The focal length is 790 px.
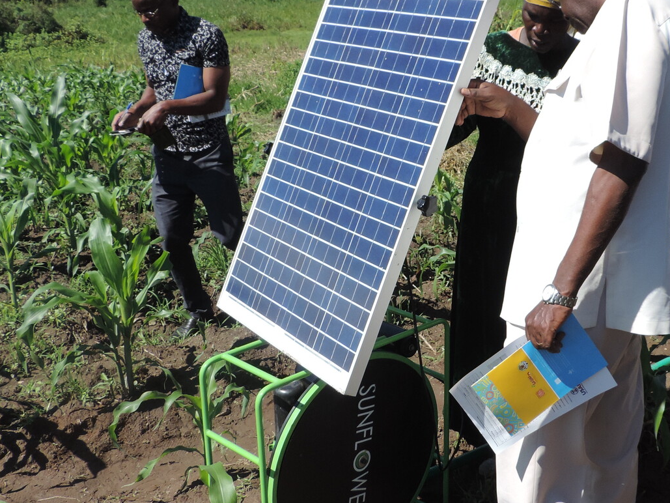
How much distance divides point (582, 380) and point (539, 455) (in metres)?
0.27

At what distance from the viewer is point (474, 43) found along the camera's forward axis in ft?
5.97

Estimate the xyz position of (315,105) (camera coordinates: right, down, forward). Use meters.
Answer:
(-0.05, -0.42, 2.31)

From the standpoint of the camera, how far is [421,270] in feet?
13.6

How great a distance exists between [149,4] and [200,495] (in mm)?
1951

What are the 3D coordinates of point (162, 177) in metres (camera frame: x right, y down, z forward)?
(-0.76, -0.33, 3.61)

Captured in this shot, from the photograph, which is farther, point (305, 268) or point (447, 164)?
point (447, 164)

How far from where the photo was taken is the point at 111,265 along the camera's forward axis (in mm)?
3155

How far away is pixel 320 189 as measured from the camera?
2.16 metres

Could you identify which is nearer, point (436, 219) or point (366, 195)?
point (366, 195)

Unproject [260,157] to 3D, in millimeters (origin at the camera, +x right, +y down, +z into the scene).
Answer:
(-588, -762, 6490)

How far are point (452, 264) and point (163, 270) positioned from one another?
149cm

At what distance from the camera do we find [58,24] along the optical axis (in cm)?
3255

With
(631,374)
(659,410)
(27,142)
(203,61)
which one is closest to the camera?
(631,374)

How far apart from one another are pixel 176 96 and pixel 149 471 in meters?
1.60

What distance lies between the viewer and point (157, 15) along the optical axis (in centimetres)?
339

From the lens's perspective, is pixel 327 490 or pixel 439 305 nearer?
pixel 327 490

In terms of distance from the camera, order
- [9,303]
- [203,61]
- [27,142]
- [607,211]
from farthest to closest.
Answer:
[27,142] → [9,303] → [203,61] → [607,211]

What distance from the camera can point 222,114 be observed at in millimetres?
3582

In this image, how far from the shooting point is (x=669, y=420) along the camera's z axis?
9.19ft

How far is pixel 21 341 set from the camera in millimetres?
3874

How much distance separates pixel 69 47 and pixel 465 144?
23.8 metres

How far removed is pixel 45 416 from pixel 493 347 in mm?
1905
